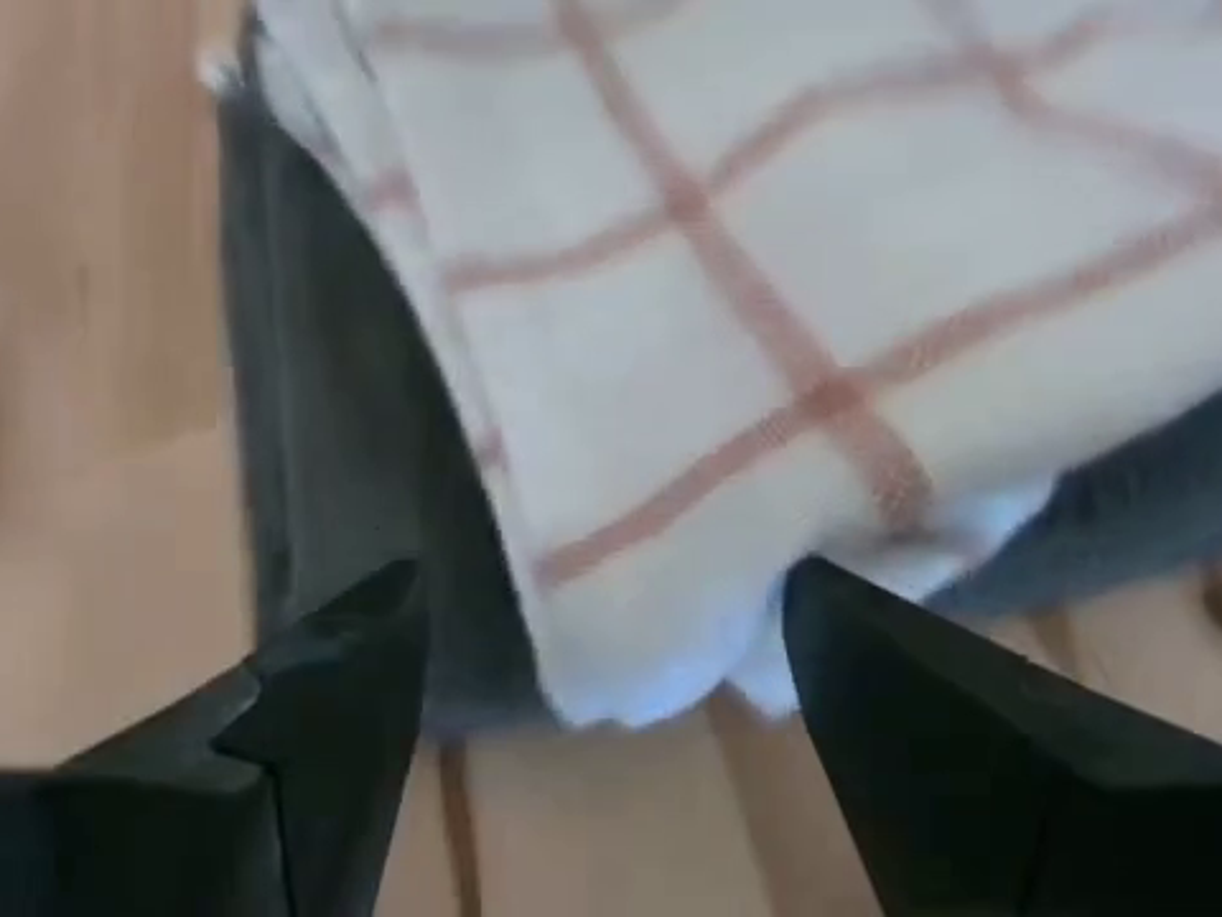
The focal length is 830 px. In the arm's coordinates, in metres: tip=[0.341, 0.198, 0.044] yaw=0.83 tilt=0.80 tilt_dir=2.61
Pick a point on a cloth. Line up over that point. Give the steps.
Cloth: pixel (1004, 276)
Going straight down, the gripper lands at: (639, 639)
Gap right in the picture ~ 0.069 m
Gap up in the picture ~ 0.064 m
Picture right, in the arm's axes = (cos(yaw), sin(yaw)) = (cos(0.83), sin(0.83)) = (0.675, 0.738)
Picture up, in the arm's axes = (-sin(yaw), cos(yaw)) = (-0.738, 0.675)
Move = gap right * picture right + gap up * picture up = 0.069 * (0.675, 0.738) + 0.064 * (-0.738, 0.675) = (-0.001, 0.094) m
Goal = tip + move = (0.341, 0.198) + (-0.001, 0.094) = (0.340, 0.292) m
Length of the move = sqrt((-0.001)**2 + 0.094**2) = 0.094 m
Lined up to begin with (within 0.02 m)? 0.094 >= 0.02, so no
